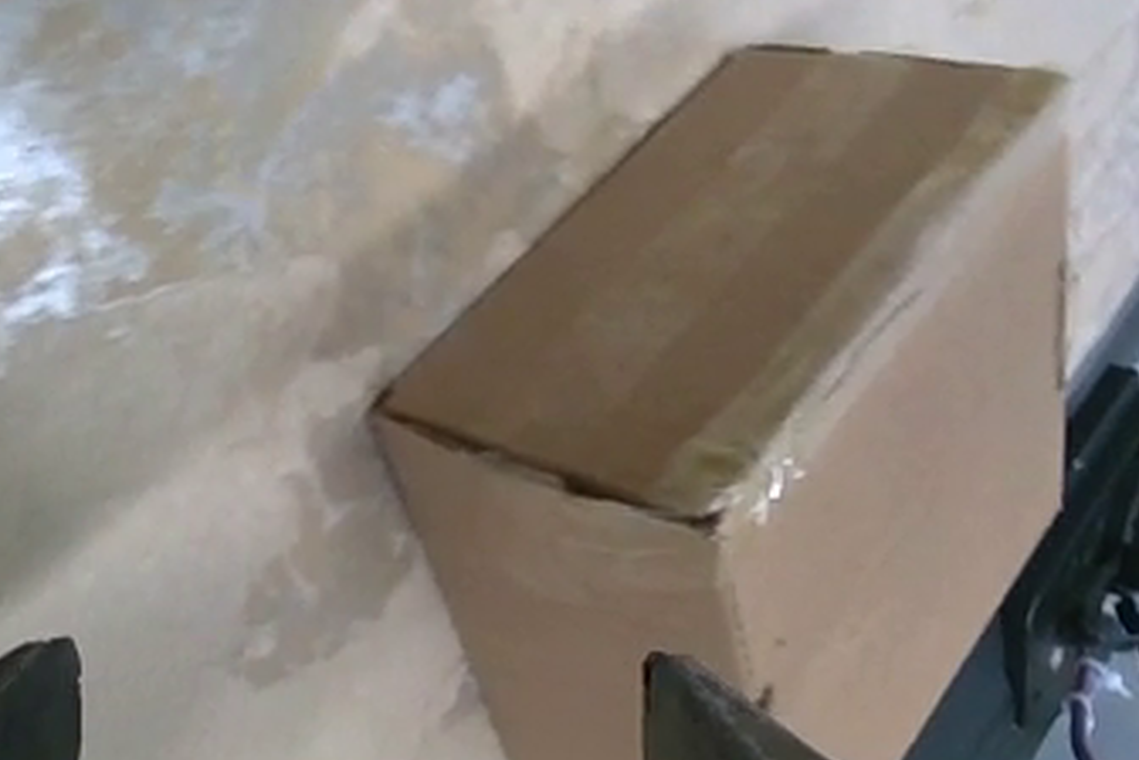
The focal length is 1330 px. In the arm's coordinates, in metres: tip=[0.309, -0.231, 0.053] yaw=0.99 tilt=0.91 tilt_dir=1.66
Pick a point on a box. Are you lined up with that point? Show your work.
Box: pixel (747, 412)
Where the gripper would land if lowered straight down: (135, 564)
Gap right in the image ≈ 0.063 m
Gap up in the image ≈ 0.019 m
Image right, in the arm's axes = (cos(yaw), sin(yaw)) = (cos(0.99), sin(0.99)) = (0.549, 0.836)
Image up, in the arm's axes = (-sin(yaw), cos(yaw)) = (-0.836, 0.549)
Move = gap right × image right + gap up × image up = 0.063 × (0.549, 0.836) + 0.019 × (-0.836, 0.549) = (0.019, 0.063) m
Target = tip + move = (0.309, -0.231) + (0.019, 0.063) = (0.328, -0.168) m
Length of the move = √(0.019² + 0.063²) = 0.066 m
Lined up (within 0.02 m)? 0.066 ≥ 0.02, so no
